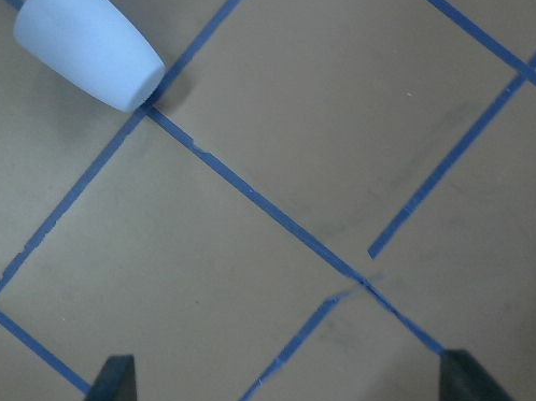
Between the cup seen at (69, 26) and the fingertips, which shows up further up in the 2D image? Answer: the cup seen at (69, 26)
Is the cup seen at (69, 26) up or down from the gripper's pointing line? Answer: up
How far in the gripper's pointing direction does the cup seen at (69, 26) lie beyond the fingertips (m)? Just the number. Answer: 0.243
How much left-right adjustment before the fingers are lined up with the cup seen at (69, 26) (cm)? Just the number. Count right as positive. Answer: -15.2
